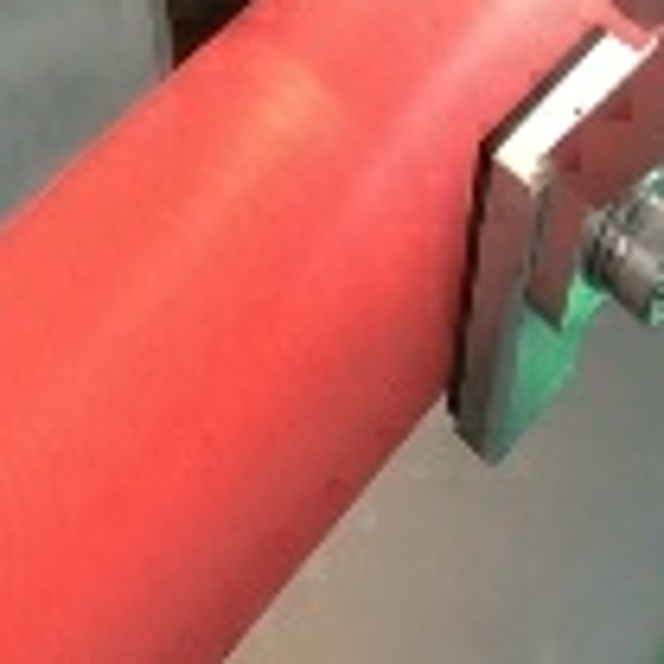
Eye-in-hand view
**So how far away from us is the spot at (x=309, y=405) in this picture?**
12.4 cm

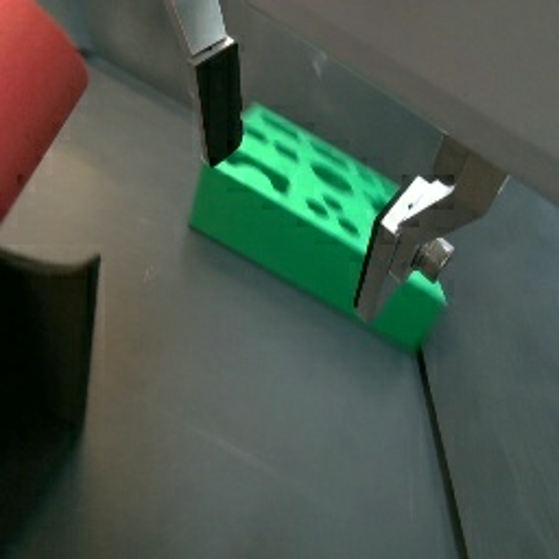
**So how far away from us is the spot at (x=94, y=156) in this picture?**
32.3 cm

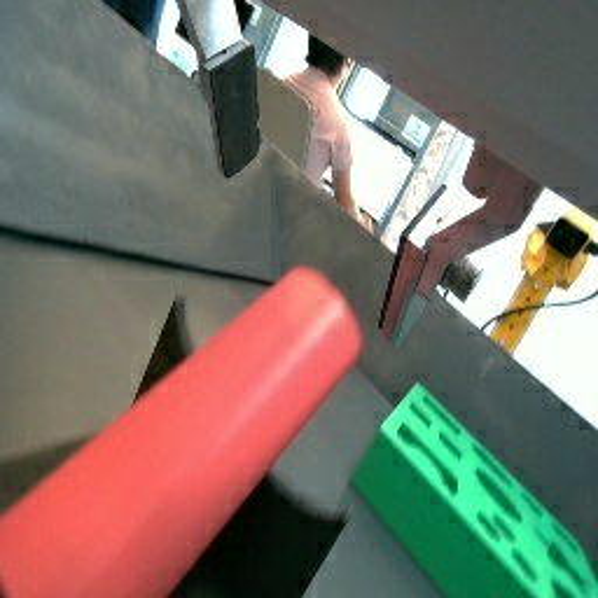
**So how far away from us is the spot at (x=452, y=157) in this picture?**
60.3 cm

